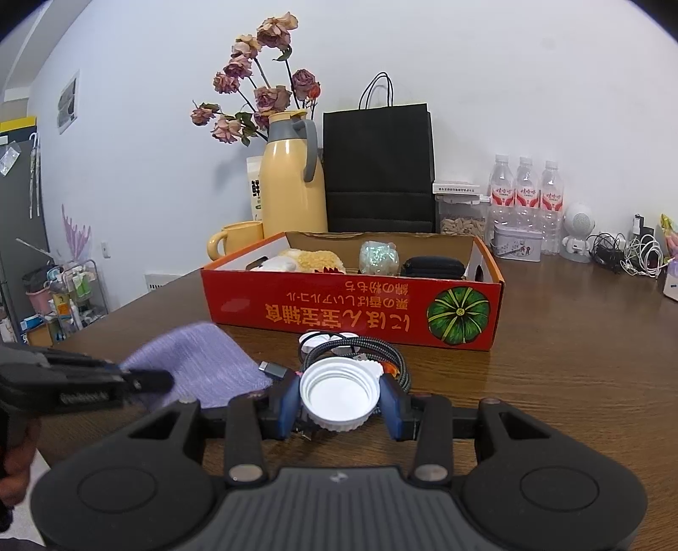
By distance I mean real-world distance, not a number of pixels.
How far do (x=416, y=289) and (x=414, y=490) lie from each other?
0.783ft

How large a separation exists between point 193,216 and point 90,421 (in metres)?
0.985

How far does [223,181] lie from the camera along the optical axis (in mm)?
933

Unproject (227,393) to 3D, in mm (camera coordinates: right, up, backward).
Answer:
(-90, -69, -234)

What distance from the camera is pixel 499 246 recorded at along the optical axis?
592 millimetres

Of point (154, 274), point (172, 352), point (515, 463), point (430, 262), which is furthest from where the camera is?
point (154, 274)

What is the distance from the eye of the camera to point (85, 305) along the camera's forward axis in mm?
1476

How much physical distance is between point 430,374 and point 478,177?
0.607 m

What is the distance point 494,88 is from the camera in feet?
1.830

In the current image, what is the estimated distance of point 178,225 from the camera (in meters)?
1.076

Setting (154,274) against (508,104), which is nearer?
(508,104)

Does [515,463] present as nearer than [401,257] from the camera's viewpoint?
Yes

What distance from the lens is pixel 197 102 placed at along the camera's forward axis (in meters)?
0.851

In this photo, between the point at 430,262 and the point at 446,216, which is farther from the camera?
the point at 446,216

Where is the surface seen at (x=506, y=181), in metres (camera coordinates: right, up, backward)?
(0.391, 0.293, -0.627)

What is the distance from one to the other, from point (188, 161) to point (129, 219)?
0.495 metres

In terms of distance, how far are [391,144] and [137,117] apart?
1.120m

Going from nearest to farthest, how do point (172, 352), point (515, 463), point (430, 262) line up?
point (515, 463)
point (172, 352)
point (430, 262)

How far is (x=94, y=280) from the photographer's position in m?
1.412

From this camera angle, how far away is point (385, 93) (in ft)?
2.160

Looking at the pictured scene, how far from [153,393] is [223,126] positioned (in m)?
0.640

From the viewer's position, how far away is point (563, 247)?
614mm

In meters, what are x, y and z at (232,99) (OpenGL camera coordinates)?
(-0.347, 0.662, -0.811)
